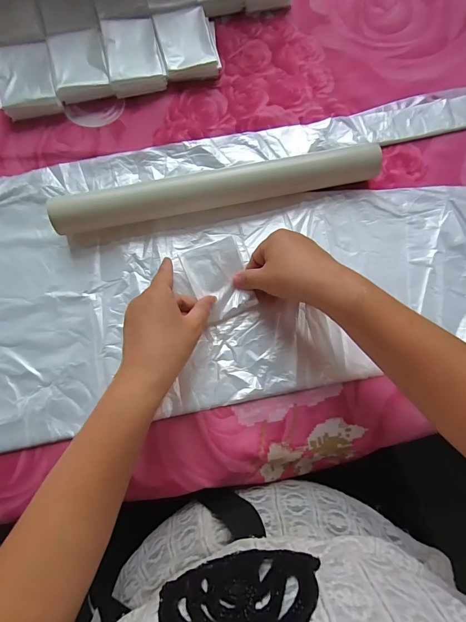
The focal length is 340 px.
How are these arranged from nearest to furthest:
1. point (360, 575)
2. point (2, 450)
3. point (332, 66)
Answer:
point (360, 575) < point (2, 450) < point (332, 66)

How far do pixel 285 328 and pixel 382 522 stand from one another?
0.221 meters

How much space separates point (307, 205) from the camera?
392 millimetres

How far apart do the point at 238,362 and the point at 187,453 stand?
0.103m

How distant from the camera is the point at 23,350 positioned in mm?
359

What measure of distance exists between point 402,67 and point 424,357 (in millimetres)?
397

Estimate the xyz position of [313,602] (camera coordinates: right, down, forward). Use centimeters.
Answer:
(4.7, 17.0, 20.0)

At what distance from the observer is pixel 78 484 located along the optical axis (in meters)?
0.244

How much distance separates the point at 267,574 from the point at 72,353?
0.265 meters

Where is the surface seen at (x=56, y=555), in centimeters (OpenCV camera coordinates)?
(-11.9, 16.6, 23.2)

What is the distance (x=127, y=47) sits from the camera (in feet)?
1.349

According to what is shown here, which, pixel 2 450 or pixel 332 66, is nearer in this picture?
pixel 2 450

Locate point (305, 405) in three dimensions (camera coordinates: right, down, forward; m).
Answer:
(0.074, 0.097, 0.350)

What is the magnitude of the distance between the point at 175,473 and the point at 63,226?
27.7cm

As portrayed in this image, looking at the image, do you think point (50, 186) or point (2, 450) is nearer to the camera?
point (2, 450)

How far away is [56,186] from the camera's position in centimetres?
39.1

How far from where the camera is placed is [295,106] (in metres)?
0.424

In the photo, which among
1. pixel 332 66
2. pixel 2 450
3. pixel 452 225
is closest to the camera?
pixel 2 450

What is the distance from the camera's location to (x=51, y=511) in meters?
0.238

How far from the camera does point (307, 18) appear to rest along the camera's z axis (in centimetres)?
45.6

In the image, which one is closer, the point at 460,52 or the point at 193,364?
the point at 193,364

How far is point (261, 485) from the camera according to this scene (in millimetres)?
365

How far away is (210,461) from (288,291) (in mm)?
182
